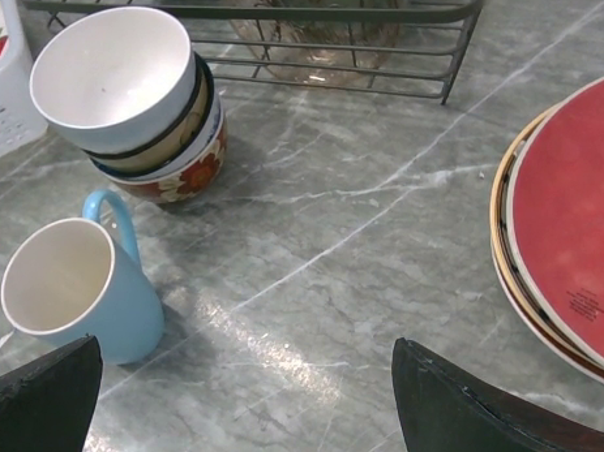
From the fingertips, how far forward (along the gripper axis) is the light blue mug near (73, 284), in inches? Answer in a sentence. The remaining forward travel before the fingers are even with the light blue mug near (73, 284) is 6.3 in.
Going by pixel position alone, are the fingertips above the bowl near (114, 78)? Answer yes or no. No.
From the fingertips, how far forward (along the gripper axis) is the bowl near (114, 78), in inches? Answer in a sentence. The remaining forward travel before the fingers are even with the bowl near (114, 78) is 11.2 in.
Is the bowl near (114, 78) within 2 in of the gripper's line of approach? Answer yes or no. No
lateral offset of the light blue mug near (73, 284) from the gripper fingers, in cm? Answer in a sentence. Laterally, the light blue mug near (73, 284) lies away from the gripper tips by 13.4 cm left.
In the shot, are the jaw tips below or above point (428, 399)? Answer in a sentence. In the shot, the jaw tips are above point (428, 399).
